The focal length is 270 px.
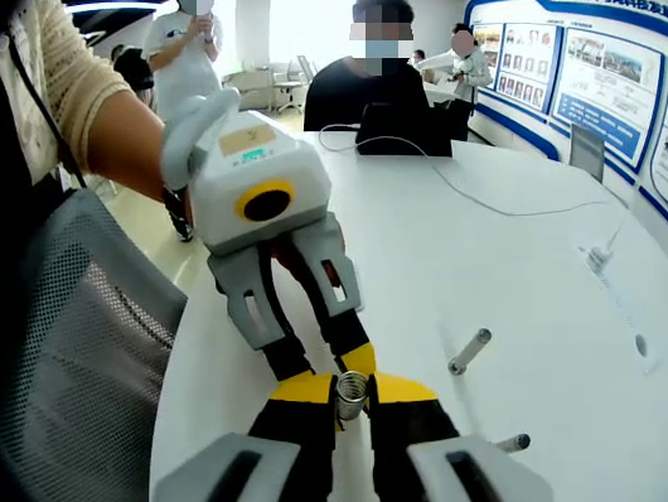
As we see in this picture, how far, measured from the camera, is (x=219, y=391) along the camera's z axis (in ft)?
0.60

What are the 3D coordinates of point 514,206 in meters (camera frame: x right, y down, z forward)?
(0.332, -0.083, 0.404)

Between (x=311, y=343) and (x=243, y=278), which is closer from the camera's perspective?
(x=243, y=278)

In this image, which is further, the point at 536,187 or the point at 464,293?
the point at 536,187

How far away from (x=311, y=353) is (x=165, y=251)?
1.63 metres

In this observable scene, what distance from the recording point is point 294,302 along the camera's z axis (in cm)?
25.7

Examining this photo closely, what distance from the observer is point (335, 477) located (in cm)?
13.7

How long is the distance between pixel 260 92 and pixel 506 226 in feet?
14.66

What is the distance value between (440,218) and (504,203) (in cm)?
16.6

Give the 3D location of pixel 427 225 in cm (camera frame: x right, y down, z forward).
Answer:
(13.0, -3.6, 35.3)

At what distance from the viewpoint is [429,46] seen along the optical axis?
3.11 meters

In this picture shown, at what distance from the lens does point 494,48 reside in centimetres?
227.1

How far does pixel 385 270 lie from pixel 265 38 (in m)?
4.53

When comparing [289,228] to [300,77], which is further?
[300,77]

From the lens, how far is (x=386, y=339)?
0.739 ft

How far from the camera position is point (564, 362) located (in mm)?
182

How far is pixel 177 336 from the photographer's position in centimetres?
22.3

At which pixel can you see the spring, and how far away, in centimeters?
(349, 395), 11.7 centimeters
